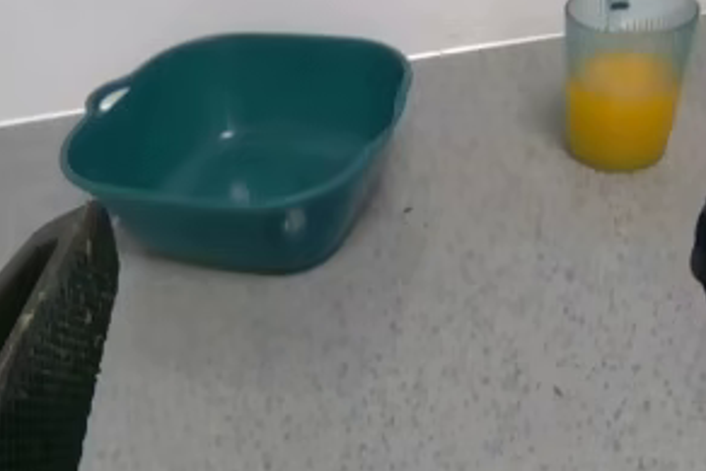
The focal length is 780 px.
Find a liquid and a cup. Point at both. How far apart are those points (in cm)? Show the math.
Liquid: at (622, 88), depth: about 50.7 cm
Cup: at (608, 6), depth: about 54.1 cm
Gap across the image: about 6.4 cm
Depth gap = 54.1 - 50.7 = 3.4 cm
Total distance = sqrt(gap across the image^2 + depth gap^2) = sqrt(6.4^2 + 3.4^2) = 7.2 cm
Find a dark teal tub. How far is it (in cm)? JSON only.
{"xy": [230, 150], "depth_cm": 62.0}
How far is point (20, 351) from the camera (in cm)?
8.8
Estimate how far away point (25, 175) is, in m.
0.642
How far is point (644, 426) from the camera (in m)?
0.392
